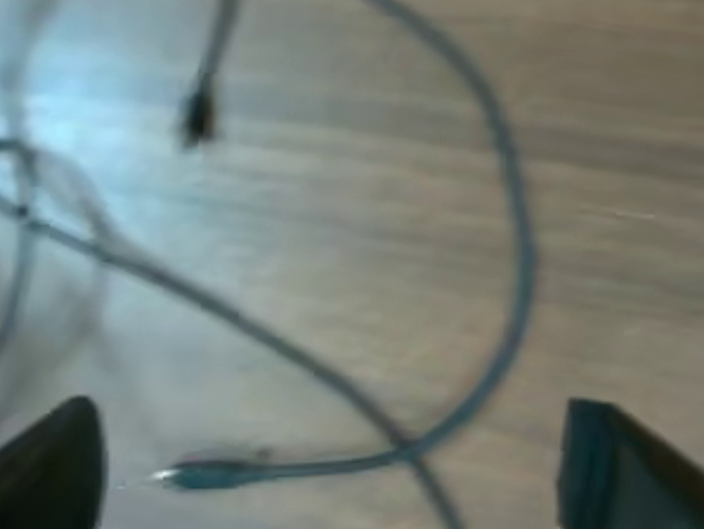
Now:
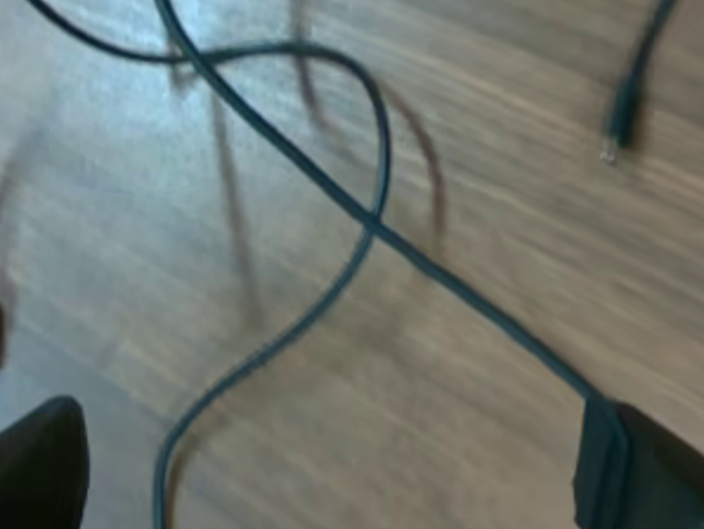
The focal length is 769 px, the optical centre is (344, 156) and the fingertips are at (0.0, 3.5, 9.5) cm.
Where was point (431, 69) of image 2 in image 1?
[79, 133]
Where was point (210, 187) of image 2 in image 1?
out of view
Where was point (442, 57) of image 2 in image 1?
[83, 121]
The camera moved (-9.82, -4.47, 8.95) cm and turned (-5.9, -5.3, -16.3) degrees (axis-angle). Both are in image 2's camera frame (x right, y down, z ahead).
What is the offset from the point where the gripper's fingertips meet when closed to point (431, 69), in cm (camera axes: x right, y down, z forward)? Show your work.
Match in image 1: (79, 133)
Lens distortion: small
Corrected for the turn = (79, 133) rotated by (5.9, 5.3, 16.3) degrees = (180, -7)
Parallax in x = 180 - 431 = -251 px
Pixels from centre = 180 - 344 = -164 px
Depth = (focal length * move right - pixels from centre * move ahead) / parallax = (769 * (-9.82) - (-164) * 8.95) / (-251) = (-7551.58 - (-1467.8)) / (-251) = -6083.78 / (-251) = 24.2 cm
Right of the camera = (x - centre x) * depth / focal length = (431 - 344) * 24.2 / 769 = 2.7 cm
Down from the camera = (y - centre y) * depth / focal length = (69 - 156) * 24.2 / 769 = -2.7 cm
From the fingertips = (right, down, depth) - fingertips = (2.7, -2.7, 24.2) - (0.0, 3.5, 9.5) = (2.7, -6.2, 14.7) cm
Between the fingers? no
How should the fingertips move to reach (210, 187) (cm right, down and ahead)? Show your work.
Match in image 1: out of view, so can't triangulate
Estimated depth ~ 25.5 cm
Right of the camera = (x - centre x) * depth / focal length = (210 - 344) * 25.5 / 769 = -4.4 cm
Down from the camera = (y - centre y) * depth / focal length = (187 - 156) * 25.5 / 769 = 1.0 cm
From the fingertips = (right, down, depth) - fingertips = (-4.4, 1.0, 25.5) - (0.0, 3.5, 9.5) = (-4.4, -2.5, 16.0) cm
Between the fingers? no
